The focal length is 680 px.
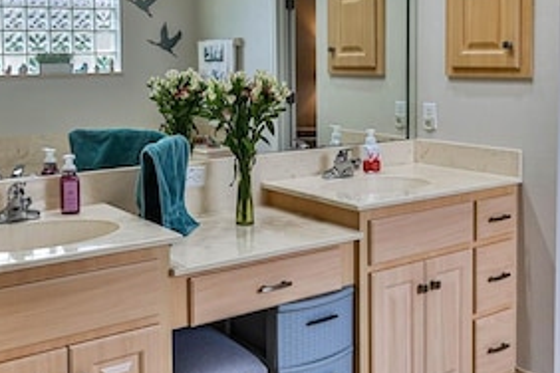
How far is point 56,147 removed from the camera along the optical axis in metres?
2.29

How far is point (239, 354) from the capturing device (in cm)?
220

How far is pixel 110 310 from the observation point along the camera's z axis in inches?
71.7

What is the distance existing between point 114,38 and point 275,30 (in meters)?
0.73

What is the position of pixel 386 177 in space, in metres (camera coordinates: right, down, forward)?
(0.45, -0.05, 2.99)

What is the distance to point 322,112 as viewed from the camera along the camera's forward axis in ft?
10.1

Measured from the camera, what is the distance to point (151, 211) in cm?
223

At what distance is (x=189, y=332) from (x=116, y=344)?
21.0 inches

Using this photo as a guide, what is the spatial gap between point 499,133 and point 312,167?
2.62ft

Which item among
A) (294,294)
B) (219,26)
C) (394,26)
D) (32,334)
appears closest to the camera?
(32,334)

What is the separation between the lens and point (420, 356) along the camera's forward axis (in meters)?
2.60

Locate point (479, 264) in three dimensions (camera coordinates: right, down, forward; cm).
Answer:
(77, 30, 277)

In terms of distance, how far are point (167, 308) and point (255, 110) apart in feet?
2.65

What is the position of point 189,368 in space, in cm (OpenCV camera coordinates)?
(-28, 54, 212)

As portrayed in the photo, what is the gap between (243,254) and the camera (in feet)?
6.82

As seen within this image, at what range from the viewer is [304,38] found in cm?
297

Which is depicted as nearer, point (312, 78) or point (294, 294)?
point (294, 294)

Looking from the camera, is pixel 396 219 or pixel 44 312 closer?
pixel 44 312

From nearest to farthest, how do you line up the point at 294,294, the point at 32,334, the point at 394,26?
the point at 32,334
the point at 294,294
the point at 394,26

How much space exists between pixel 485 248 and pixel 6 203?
1809 mm

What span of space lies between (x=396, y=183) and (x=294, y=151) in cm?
44

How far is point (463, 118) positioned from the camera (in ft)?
10.0
